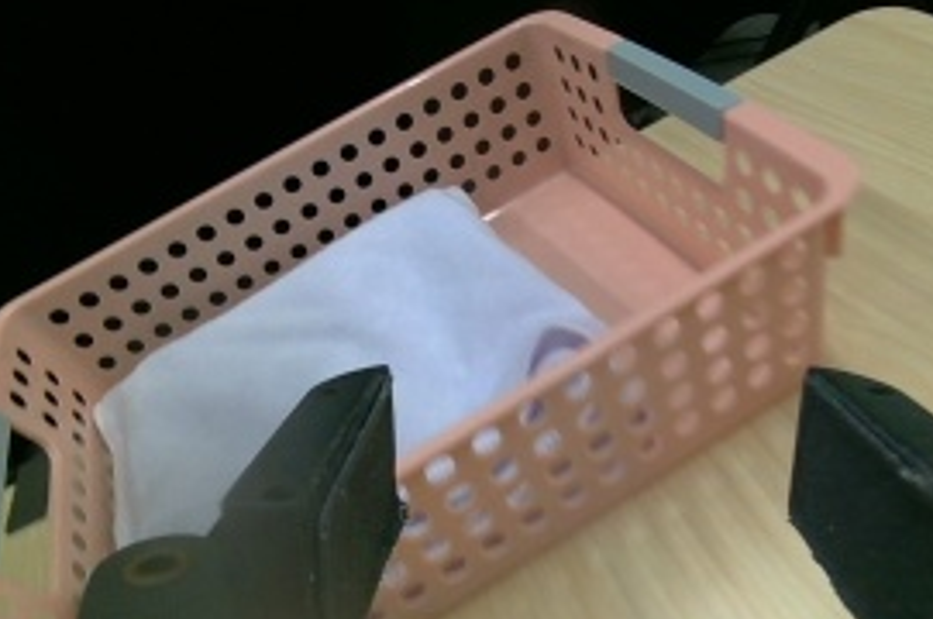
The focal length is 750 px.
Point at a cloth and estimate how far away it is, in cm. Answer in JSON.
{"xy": [370, 307], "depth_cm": 31.9}
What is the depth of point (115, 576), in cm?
6.5
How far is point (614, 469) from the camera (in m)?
0.249
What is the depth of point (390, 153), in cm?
35.8
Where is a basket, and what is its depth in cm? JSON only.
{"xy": [693, 307], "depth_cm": 21.0}
